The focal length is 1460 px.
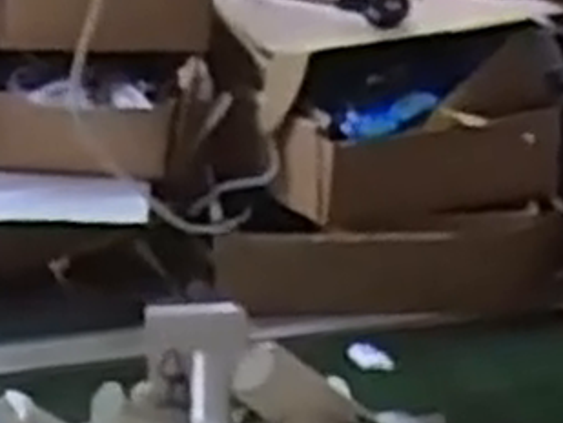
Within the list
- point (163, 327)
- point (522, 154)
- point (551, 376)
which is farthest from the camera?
point (522, 154)

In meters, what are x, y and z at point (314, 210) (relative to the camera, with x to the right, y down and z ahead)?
(0.023, 0.000, 1.019)

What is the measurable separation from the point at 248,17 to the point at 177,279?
0.216m

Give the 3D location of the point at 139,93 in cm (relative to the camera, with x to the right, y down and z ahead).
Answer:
(-10.2, -8.4, 105.1)

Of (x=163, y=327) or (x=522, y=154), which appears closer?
(x=163, y=327)

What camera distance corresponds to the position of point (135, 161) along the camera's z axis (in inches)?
39.75

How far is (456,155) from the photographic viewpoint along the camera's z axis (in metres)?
1.035

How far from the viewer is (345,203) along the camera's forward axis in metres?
1.012

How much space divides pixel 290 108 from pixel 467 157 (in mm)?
131

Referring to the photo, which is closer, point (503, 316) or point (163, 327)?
point (163, 327)

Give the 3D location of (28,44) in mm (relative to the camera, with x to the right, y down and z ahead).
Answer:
(-181, -119, 1042)

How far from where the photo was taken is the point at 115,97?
1.052 metres

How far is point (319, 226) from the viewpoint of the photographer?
3.340ft

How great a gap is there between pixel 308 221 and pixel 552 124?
19.0 cm

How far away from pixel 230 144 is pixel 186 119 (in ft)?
0.199

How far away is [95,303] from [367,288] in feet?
0.645

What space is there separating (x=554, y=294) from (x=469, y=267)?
7.5cm

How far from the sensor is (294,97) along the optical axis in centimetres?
101.7

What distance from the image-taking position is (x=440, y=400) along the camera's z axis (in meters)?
0.950

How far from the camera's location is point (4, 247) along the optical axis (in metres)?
1.046

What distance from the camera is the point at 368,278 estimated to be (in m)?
0.992

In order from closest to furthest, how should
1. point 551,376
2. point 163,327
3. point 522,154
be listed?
point 163,327 → point 551,376 → point 522,154
